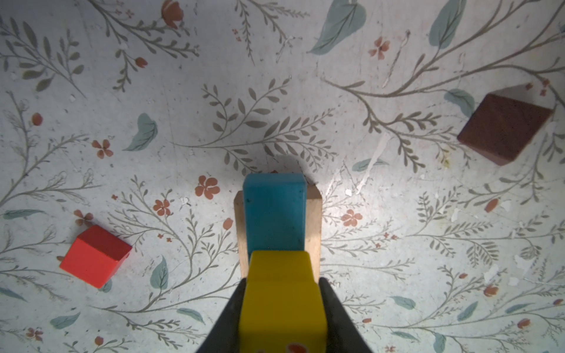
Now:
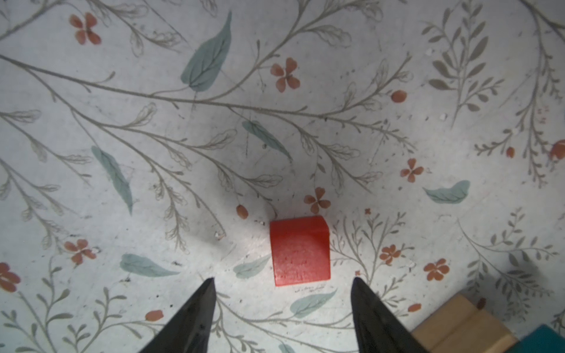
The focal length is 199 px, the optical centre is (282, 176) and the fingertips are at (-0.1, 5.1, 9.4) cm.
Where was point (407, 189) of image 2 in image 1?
[116, 161]
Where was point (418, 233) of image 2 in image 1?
[160, 177]
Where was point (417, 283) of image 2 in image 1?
[206, 207]
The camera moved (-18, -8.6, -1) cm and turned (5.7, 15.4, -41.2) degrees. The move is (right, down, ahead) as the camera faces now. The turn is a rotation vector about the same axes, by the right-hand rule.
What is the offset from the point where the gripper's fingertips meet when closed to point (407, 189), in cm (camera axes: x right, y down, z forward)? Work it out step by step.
In image 1: (116, 161)
Lens distortion: small
Corrected for the turn = (116, 161) rotated by (-5.7, -15.4, 41.2) degrees = (76, 24)
Shift in x = 76 − 407 = -331 px
Pixels from centre = 76 − 282 = -206 px
Depth = (focal length × move right − pixels from centre × move ahead) ÷ shift = (199 × (-18) − (-206) × (-1)) ÷ (-331) = (-3582 − 206) ÷ (-331) = -3788 ÷ (-331) = 11.4 cm
Right of the camera = (x − centre x) × depth ÷ focal length = (407 − 282) × 11.4 ÷ 199 = 7.2 cm
Down from the camera = (y − centre y) × depth ÷ focal length = (189 − 176) × 11.4 ÷ 199 = 0.7 cm
From the fingertips = (right, down, depth) − fingertips = (7.2, 0.7, 11.4) − (-0.1, 5.1, 9.4) = (7.3, -4.4, 2.0) cm
Would closing now pinch that exact spot? no
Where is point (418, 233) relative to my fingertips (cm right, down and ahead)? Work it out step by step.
In image 1: (160, 177)
Lens distortion: small
Corrected for the turn = (160, 177) rotated by (-5.7, -15.4, 41.2) degrees = (110, 79)
Shift in x = 110 − 418 = -308 px
Pixels from centre = 110 − 282 = -172 px
Depth = (focal length × move right − pixels from centre × move ahead) ÷ shift = (199 × (-18) − (-172) × (-1)) ÷ (-308) = (-3582 − 172) ÷ (-308) = -3754 ÷ (-308) = 12.2 cm
Right of the camera ≈ 8.4 cm
Down from the camera ≈ 3.2 cm
From the fingertips = (right, down, depth) − fingertips = (8.4, 3.2, 12.2) − (-0.1, 5.1, 9.4) = (8.5, -1.9, 2.8) cm
Would closing now pinch that exact spot? no
